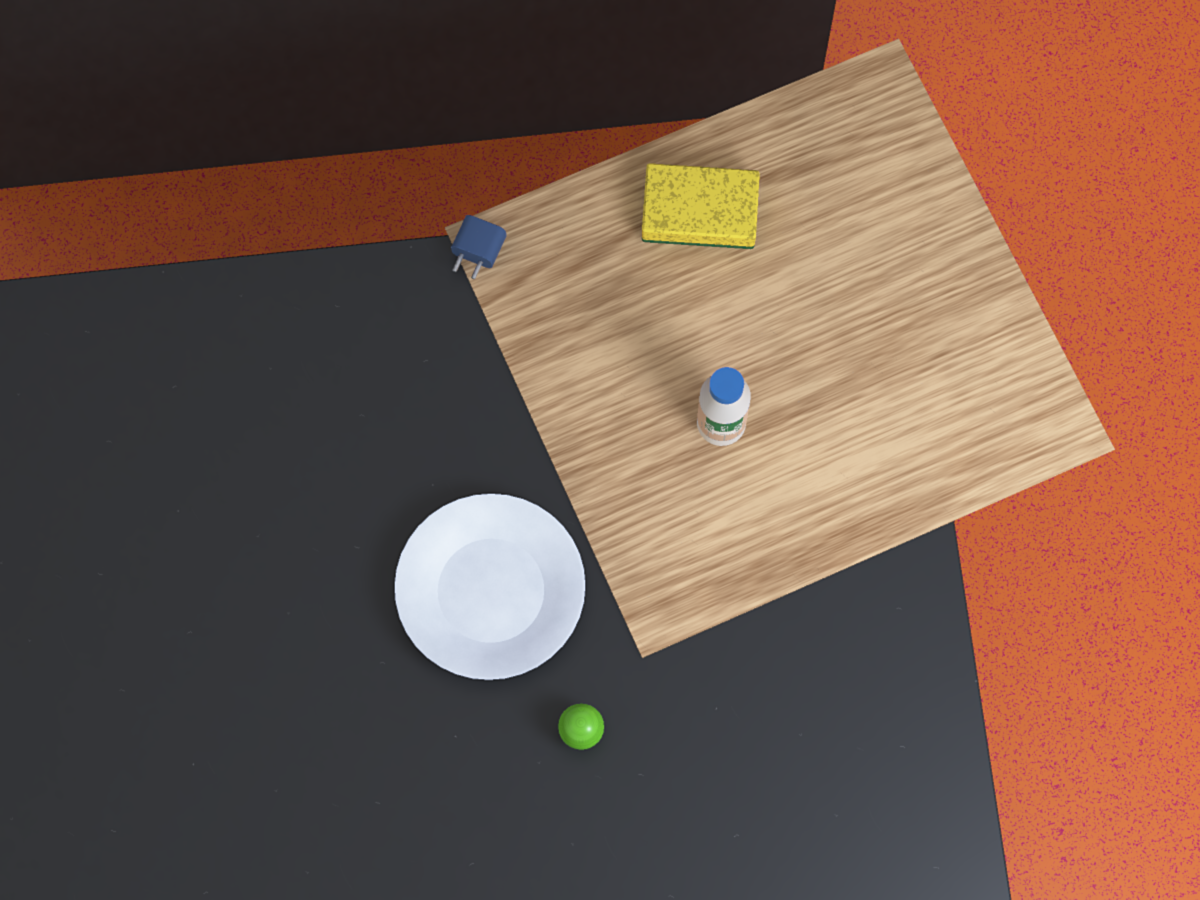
[INFO] est. distance the ball @ (581, 726) to the sponge @ (700, 206): 0.50 meters
[INFO] the ball @ (581, 726) depth: 2.18 meters
[INFO] the point at (445, 214) depth value: 3.00 meters
[INFO] the sponge @ (700, 206) depth (from camera): 2.33 meters
[INFO] the plate @ (489, 586) camera depth: 2.25 meters
[INFO] measured depth of the bottle @ (723, 407): 2.20 meters
[INFO] Distance (the plate @ (489, 586), the bottle @ (723, 407)): 0.27 meters
[INFO] sensor-to-point at (475, 841) distance: 2.19 meters
